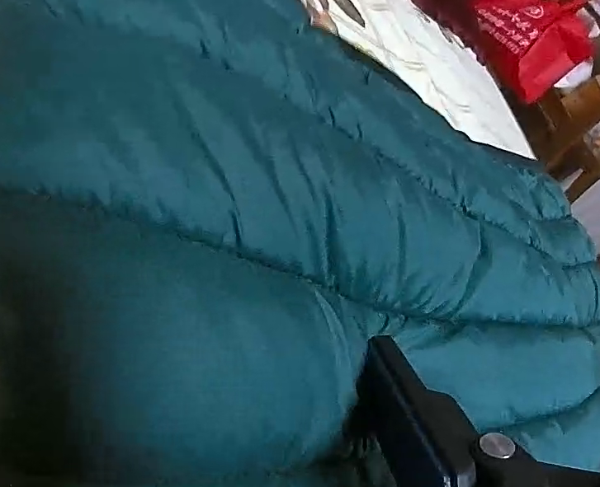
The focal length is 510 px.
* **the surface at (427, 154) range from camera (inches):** 7.2
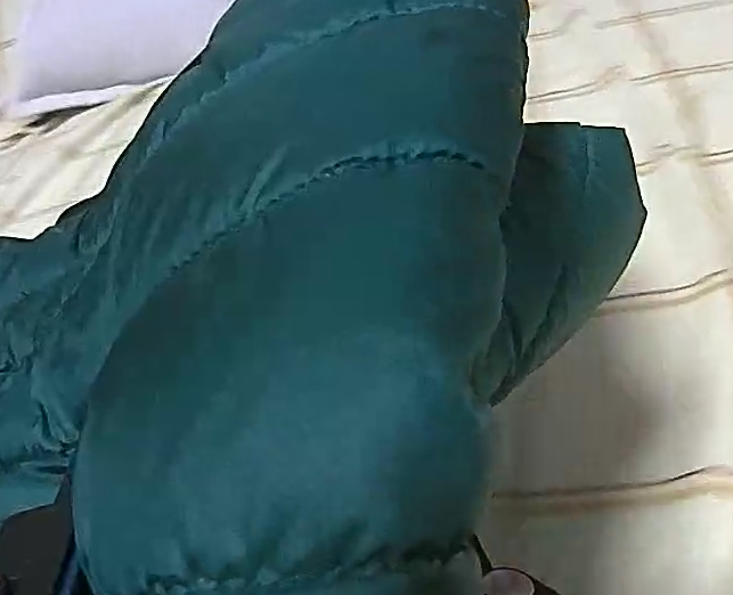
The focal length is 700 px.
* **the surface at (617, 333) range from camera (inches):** 11.6
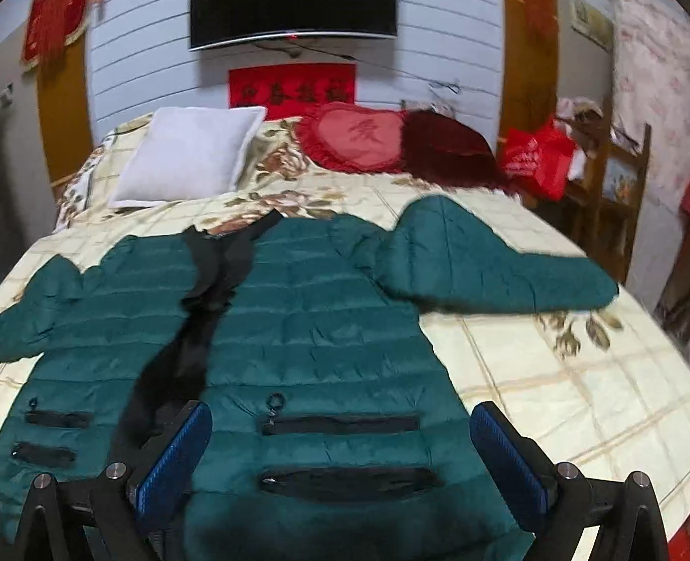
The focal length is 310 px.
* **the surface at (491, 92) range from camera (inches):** 41.7
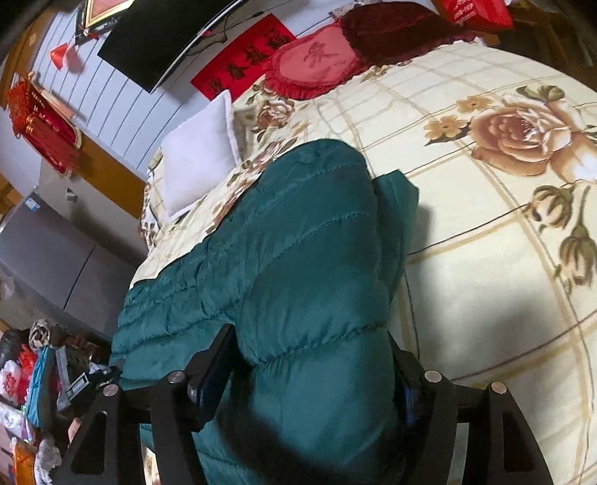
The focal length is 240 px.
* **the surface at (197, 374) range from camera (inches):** 2.8
